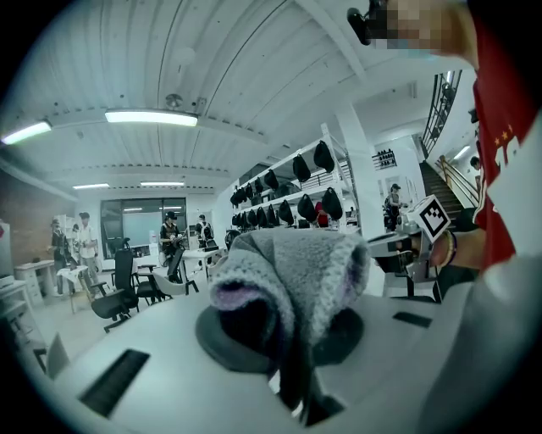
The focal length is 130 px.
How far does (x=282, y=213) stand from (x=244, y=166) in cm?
258.5

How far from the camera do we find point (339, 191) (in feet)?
3.070

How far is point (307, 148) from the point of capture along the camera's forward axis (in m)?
1.136

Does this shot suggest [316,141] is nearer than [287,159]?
Yes

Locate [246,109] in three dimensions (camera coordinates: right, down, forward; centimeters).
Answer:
(-43.3, -163.3, 162.3)

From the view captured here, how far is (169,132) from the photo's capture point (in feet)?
5.401

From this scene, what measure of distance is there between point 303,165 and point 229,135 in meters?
1.546

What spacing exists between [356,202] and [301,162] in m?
0.742

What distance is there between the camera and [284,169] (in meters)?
1.633

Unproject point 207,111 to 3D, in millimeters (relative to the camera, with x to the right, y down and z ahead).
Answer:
(-997, -1568, 1484)

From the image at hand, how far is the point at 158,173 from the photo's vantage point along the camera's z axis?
2559 mm

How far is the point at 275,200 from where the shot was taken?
4.930 feet

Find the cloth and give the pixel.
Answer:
(291,272)

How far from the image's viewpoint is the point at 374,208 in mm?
1090

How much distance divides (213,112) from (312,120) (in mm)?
1609

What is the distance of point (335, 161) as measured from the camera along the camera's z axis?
938 mm

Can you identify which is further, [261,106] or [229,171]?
[229,171]

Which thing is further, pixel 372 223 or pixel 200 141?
pixel 200 141
